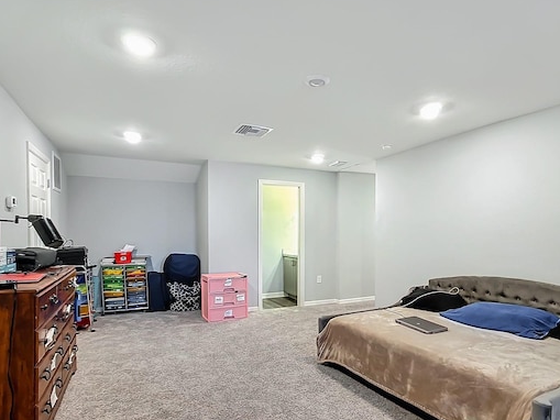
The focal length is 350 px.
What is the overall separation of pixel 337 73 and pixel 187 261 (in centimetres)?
446

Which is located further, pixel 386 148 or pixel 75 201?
pixel 75 201

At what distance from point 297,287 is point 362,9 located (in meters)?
5.10

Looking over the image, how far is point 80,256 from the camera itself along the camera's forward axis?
15.7 ft

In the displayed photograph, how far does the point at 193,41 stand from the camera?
222 cm

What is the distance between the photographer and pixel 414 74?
2532mm

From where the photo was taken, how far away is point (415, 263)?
449 cm

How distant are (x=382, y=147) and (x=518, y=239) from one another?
203cm

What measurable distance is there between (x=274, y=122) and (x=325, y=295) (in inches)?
147

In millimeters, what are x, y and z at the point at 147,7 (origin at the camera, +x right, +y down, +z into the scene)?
(-657, -1020, 1901)

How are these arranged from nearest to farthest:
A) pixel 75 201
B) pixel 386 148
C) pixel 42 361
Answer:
pixel 42 361
pixel 386 148
pixel 75 201

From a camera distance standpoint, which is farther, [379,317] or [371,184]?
[371,184]

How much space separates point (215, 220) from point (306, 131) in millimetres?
2363

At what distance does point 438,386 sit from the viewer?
219 cm

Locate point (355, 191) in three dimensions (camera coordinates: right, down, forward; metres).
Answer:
(1.45, -0.34, 6.60)

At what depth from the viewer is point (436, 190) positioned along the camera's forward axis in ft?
13.9

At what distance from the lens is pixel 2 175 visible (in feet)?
9.60

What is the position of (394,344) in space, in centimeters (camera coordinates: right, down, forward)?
(89, 105, 263)

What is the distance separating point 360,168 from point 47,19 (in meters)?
5.02

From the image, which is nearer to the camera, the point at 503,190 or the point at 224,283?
the point at 503,190

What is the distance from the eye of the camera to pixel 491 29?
6.41ft

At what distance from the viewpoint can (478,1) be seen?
68.5 inches

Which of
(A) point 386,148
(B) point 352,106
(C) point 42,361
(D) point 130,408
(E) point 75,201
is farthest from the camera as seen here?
(E) point 75,201
